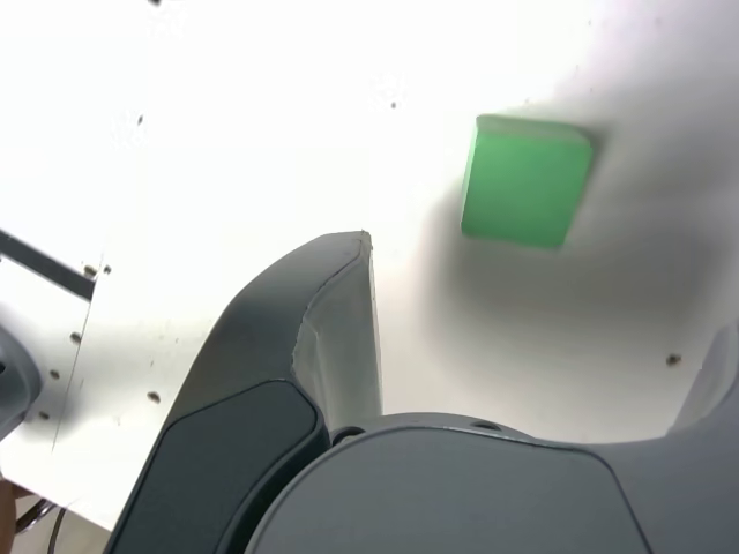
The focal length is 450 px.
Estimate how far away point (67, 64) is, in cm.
21.7
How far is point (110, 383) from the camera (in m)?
0.330
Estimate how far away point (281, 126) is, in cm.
21.1
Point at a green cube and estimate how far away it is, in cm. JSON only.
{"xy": [527, 166], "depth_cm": 15.8}
